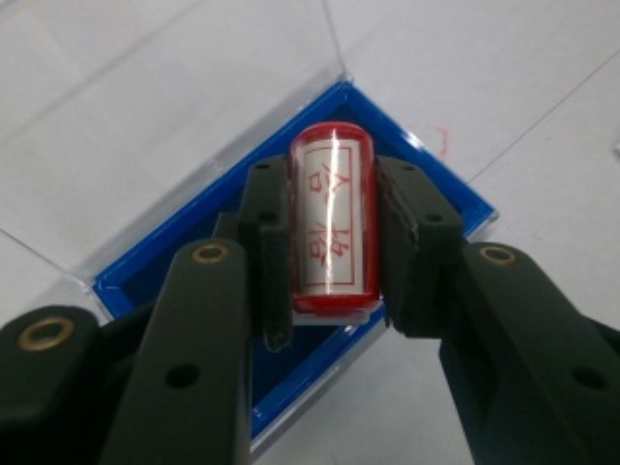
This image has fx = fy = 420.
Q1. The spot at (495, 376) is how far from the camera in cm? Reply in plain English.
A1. 7 centimeters.

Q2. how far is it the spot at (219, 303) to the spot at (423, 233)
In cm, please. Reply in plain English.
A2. Straight line: 4 centimeters.

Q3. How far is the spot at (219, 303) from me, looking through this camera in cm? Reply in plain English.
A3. About 7 centimeters from the camera.

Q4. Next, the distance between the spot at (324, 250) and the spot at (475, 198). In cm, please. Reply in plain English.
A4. approx 8 centimeters

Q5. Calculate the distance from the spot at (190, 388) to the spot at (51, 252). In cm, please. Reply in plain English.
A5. My estimate is 16 centimeters.

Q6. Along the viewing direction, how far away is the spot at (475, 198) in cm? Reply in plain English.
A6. The camera is 16 centimeters from the spot at (475, 198).

